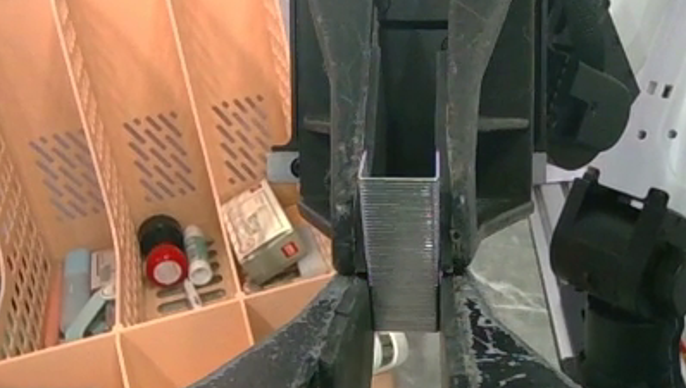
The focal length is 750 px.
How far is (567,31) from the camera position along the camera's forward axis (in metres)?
0.31

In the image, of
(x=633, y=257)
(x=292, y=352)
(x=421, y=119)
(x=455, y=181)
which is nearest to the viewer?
(x=292, y=352)

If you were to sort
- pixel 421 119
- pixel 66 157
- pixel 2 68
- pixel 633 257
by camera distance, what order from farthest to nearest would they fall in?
pixel 66 157
pixel 2 68
pixel 633 257
pixel 421 119

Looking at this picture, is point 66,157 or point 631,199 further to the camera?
point 66,157

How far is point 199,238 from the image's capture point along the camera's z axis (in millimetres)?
725

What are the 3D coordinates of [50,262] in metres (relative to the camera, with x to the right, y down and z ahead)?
(-0.266, 0.063, 0.725)

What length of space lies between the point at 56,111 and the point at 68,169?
0.184ft

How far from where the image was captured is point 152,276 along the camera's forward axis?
68.0 cm

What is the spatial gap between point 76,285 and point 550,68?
0.53 m

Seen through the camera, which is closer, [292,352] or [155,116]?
[292,352]

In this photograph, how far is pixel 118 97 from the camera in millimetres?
695

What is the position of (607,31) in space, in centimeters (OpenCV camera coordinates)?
(11.6, -7.1, 31.4)

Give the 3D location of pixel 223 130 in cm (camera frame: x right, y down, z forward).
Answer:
(-11.0, -6.0, 72.2)

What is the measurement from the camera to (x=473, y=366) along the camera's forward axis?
0.09 m

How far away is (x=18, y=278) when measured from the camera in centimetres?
61.2

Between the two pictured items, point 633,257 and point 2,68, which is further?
point 2,68

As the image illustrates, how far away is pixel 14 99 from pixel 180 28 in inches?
5.99

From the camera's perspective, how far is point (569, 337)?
1.824 ft

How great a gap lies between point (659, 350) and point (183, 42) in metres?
0.47

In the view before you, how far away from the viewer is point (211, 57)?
0.69 metres

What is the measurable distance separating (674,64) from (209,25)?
41.6 centimetres

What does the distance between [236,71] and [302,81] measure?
523 millimetres

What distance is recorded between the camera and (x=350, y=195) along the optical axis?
0.13m
